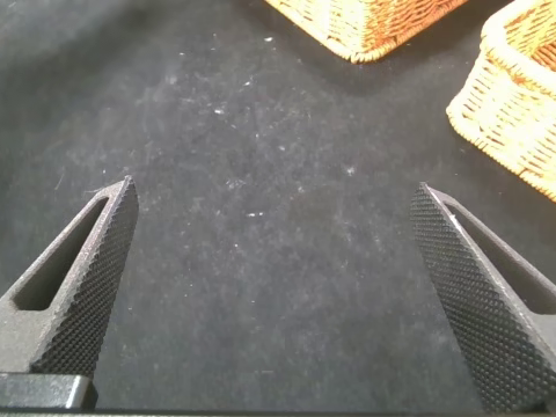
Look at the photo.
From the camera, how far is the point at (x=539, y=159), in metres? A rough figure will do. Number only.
0.24

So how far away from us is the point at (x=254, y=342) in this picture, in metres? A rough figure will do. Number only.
0.21

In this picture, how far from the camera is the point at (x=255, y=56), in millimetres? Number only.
328

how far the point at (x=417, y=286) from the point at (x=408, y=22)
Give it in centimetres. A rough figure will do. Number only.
21

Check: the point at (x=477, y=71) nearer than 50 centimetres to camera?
Yep

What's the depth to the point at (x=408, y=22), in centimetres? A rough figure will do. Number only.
31

